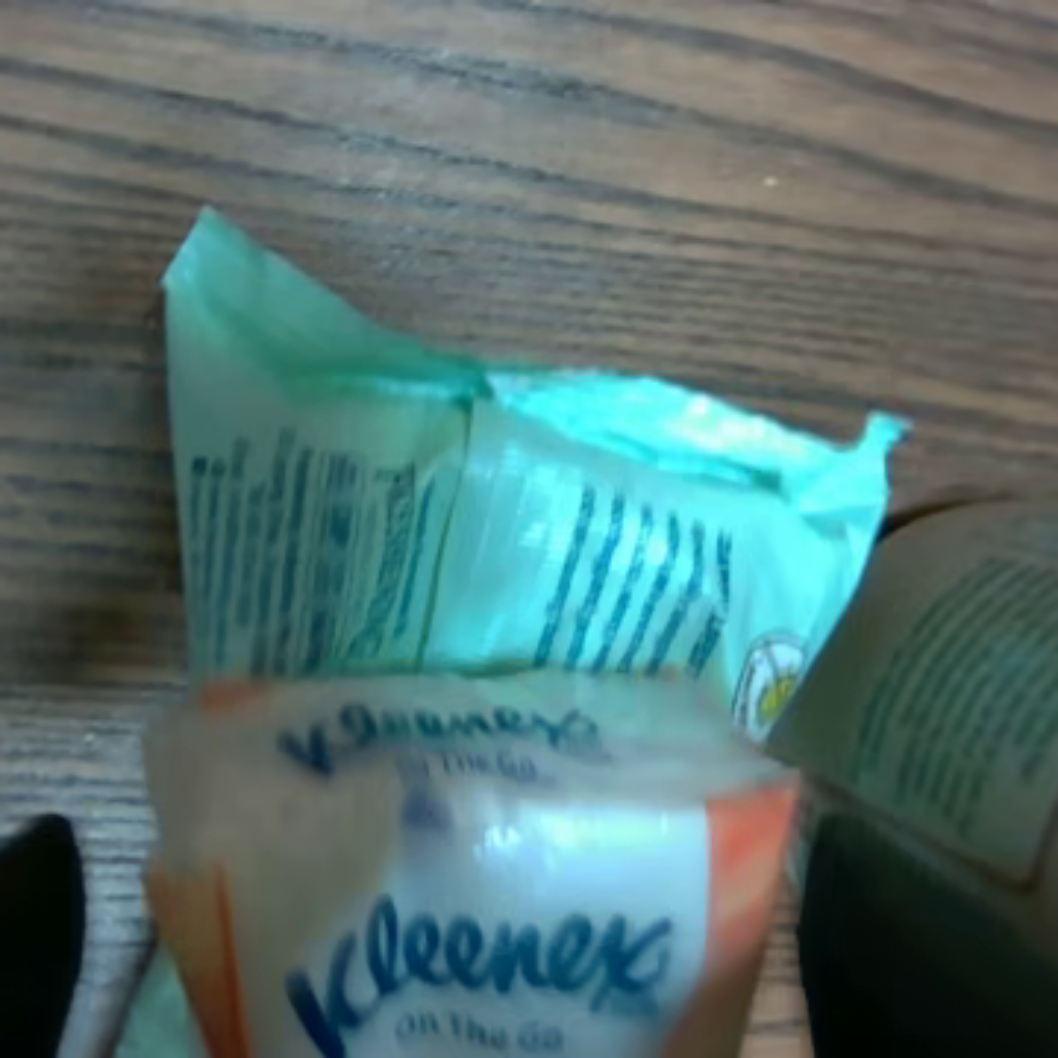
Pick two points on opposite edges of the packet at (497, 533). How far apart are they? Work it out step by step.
True size ≈ 7.2 cm
Opposite edges: (175, 436), (827, 634)
Apparent size = sqrt((827 - 175)^2 + (634 - 436)^2) = 681 px
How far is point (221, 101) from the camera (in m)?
0.11
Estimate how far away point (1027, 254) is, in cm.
12.7
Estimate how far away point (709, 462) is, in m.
0.11
